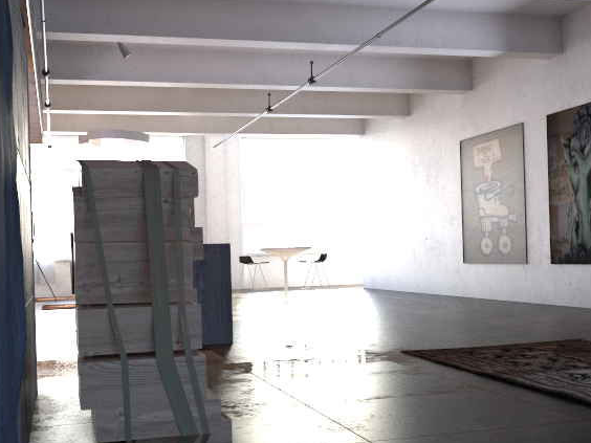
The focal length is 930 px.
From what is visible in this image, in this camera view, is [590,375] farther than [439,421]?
Yes

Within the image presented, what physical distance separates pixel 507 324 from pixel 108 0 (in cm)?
593

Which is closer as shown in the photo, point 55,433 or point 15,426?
point 15,426

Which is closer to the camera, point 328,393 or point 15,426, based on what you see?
point 15,426

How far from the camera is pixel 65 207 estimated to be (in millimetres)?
22111

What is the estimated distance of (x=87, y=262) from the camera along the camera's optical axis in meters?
3.76

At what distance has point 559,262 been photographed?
501 inches

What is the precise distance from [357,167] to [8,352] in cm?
2217

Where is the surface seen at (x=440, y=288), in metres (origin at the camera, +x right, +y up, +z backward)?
(2.66, -1.23, -16.84)

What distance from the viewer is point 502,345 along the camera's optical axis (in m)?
7.78

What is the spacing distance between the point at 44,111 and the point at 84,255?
44.6 ft

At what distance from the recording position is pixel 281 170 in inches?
928

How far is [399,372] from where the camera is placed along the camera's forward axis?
6348 millimetres

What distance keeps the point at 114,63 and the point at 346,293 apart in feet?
22.9

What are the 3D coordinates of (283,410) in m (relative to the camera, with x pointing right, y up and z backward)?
(-0.06, -1.02, -5.00)

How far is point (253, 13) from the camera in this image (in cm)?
1153

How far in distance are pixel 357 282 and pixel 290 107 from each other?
7448 mm

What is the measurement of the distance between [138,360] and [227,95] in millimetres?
14125

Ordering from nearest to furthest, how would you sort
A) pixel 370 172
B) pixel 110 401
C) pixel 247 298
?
pixel 110 401 < pixel 247 298 < pixel 370 172

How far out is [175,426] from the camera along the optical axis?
353 centimetres

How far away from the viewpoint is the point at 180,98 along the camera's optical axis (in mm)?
17108

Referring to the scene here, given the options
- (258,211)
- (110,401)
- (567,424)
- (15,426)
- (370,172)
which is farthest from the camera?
(258,211)

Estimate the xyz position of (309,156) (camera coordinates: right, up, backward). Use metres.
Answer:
(0.37, 1.65, -23.78)
